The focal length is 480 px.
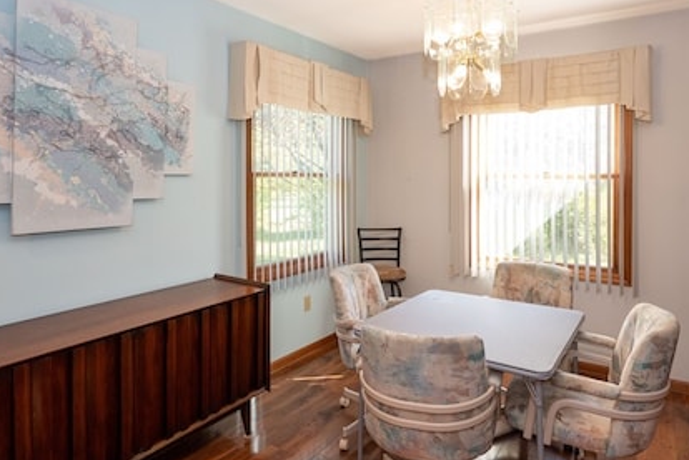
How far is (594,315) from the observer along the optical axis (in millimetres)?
3548

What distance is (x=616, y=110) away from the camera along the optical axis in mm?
3347

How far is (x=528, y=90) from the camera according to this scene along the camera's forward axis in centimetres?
358

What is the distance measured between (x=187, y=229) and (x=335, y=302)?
1078mm

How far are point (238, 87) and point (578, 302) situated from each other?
294 centimetres

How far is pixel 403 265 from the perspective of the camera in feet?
14.6

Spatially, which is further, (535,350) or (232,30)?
(232,30)

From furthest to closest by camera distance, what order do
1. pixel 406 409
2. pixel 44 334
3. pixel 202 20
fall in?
pixel 202 20 > pixel 44 334 > pixel 406 409

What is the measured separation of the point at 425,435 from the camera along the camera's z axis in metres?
1.71

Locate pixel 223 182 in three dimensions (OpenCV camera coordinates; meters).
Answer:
(-0.80, -0.32, 3.19)

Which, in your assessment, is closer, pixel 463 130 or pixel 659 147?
pixel 659 147

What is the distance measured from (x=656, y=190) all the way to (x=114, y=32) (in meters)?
3.54

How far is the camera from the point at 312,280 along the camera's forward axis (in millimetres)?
3989

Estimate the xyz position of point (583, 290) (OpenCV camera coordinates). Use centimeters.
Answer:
(181, 46, 358)

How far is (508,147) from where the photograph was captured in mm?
3805

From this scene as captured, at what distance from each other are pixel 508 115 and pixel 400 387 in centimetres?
278

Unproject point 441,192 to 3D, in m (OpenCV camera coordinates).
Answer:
(0.87, -0.34, 4.20)

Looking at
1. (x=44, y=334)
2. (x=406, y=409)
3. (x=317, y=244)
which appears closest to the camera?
(x=406, y=409)

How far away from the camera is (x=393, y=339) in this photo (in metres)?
1.66

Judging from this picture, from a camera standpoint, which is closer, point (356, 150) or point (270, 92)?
point (270, 92)

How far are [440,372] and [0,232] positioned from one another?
1958mm

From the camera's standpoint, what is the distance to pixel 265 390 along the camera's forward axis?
9.35 ft

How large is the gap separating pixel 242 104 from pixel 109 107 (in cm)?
89
